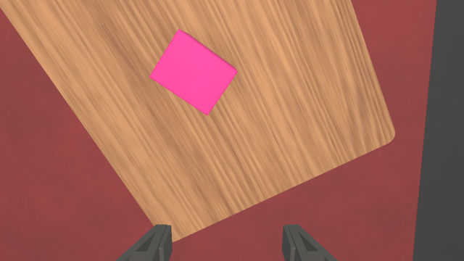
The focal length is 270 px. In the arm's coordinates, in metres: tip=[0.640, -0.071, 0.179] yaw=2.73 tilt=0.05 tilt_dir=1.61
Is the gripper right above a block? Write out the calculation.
Block: pixel (193, 72)
Spot straight below the gripper: (224, 133)
Offset right in the image ≈ -0.023 m
Offset up in the image ≈ 0.062 m
Image right, in the arm's axes = (cos(yaw), sin(yaw)) = (cos(2.73), sin(2.73)) = (-0.916, 0.400)
Image up, in the arm's axes = (-sin(yaw), cos(yaw)) = (-0.400, -0.916)
Move = offset right × image right + offset up × image up = -0.023 × (-0.916, 0.400) + 0.062 × (-0.400, -0.916) = (-0.004, -0.066) m
New position = tip + move = (0.640, -0.071) + (-0.004, -0.066) = (0.636, -0.137) m
Length of the move = √((-0.004)² + (-0.066)²) = 0.066 m
Lined up (within 0.02 m)? 0.066 ≥ 0.02, so no
